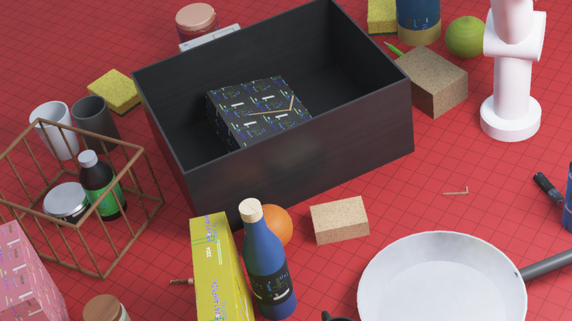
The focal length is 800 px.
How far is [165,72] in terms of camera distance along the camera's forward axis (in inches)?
57.65

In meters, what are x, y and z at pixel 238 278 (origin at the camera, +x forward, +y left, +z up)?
(1.112, 0.066, -0.164)

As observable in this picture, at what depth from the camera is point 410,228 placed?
51.37 inches

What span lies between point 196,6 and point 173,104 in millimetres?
270

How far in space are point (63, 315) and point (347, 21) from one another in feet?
2.33

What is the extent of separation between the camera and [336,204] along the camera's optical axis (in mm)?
1320

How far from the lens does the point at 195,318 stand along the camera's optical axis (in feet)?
4.09

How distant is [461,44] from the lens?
1535 mm

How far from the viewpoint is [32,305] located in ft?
3.52

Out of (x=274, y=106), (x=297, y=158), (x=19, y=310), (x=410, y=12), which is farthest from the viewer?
(x=410, y=12)

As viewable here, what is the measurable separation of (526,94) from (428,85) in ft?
0.58

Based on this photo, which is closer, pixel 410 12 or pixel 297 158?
pixel 297 158

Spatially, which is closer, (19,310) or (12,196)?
(19,310)

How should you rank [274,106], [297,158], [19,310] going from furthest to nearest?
[274,106]
[297,158]
[19,310]

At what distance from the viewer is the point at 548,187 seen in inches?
51.12

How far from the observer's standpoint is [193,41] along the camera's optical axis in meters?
1.62

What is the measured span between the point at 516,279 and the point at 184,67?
2.289 ft

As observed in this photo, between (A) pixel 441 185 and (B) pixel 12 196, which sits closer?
(A) pixel 441 185

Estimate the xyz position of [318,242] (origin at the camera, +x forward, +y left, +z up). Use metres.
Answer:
(1.305, -0.053, -0.134)

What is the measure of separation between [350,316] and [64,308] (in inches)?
17.86

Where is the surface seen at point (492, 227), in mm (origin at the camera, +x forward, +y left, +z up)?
(1281, -329, -107)

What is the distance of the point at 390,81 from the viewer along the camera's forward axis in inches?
54.58

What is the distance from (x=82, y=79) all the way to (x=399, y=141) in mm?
737
